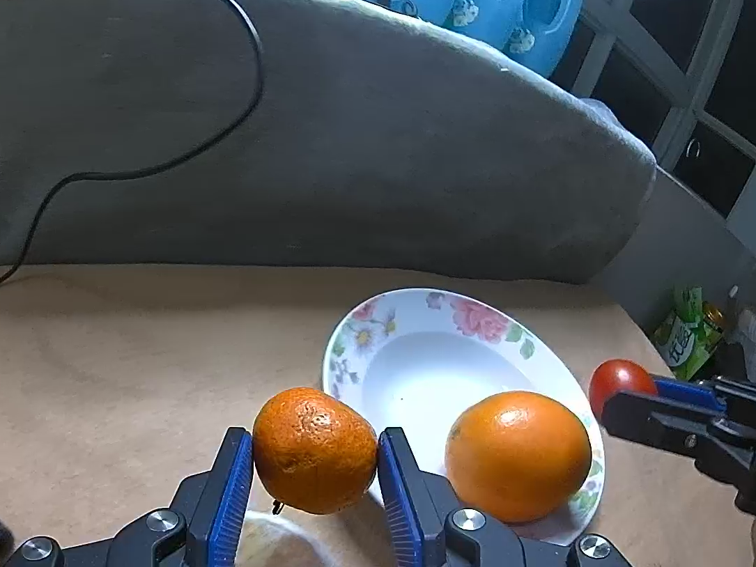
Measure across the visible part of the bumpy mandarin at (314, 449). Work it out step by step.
Physical size ≈ 3.7 cm
Edges: (314, 389), (314, 514)
Size in the image = 514 - 389 = 125 px
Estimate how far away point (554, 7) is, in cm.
40.5
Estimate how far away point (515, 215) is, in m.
0.330
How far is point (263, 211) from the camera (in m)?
0.270
